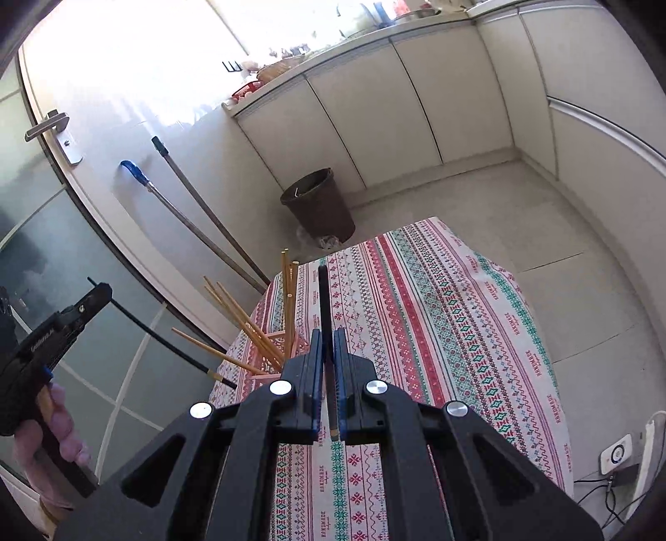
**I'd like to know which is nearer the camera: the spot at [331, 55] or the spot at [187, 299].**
the spot at [187, 299]

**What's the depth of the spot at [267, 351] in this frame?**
370 mm

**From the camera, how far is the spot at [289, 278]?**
314 mm

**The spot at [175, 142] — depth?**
699 mm

